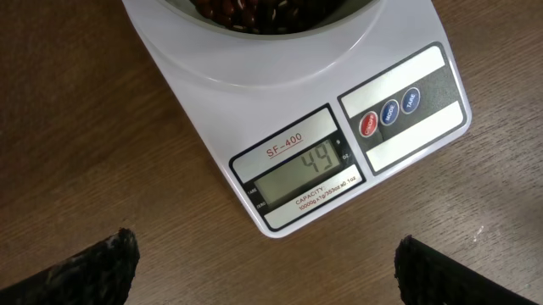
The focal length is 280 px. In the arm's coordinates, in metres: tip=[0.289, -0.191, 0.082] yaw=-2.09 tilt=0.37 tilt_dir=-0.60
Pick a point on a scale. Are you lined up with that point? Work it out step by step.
Scale: at (321, 106)
Spot straight below the gripper: (266, 198)
Error right in the image: about 0.031 m
Error up in the image: about 0.056 m
Image right, in the arm's axes = (cos(yaw), sin(yaw)) = (cos(-2.09), sin(-2.09)) = (-0.496, -0.868)
Image up, in the arm's axes = (-sin(yaw), cos(yaw)) = (0.868, -0.496)
Move = error right * image right + error up * image up = 0.031 * (-0.496, -0.868) + 0.056 * (0.868, -0.496) = (0.033, -0.055) m
New position = tip + move = (0.289, -0.191) + (0.033, -0.055) = (0.322, -0.246) m
Distance to move = sqrt(0.033^2 + (-0.055)^2) = 0.064 m
Lined up (within 0.02 m)? 0.064 >= 0.02, so no
